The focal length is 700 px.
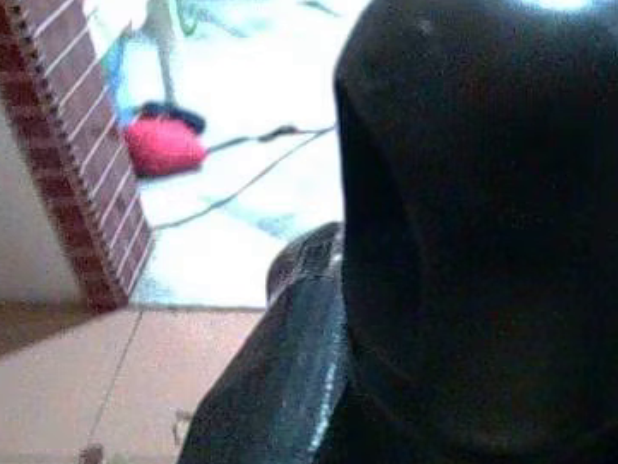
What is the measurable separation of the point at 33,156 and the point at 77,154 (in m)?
0.059

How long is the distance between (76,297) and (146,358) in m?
0.194

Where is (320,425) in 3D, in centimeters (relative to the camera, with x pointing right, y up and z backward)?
(0.1, -1.6, -5.9)

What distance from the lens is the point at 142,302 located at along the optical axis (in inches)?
48.55

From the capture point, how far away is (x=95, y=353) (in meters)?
1.154

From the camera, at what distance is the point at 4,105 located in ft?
3.281

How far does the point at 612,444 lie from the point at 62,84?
1038mm

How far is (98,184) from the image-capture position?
1113mm

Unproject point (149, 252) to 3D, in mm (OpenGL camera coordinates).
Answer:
(-285, -36, -1316)

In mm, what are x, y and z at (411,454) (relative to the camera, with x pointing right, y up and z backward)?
(9, -19, -60)

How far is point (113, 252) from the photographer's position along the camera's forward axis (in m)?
1.169

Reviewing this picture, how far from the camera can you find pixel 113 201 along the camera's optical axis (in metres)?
1.169

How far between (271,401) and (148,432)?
102.7 centimetres

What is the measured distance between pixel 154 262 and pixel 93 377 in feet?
0.846

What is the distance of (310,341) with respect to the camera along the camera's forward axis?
0.212 ft

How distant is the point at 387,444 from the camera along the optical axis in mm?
61

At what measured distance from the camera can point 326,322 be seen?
0.065 m
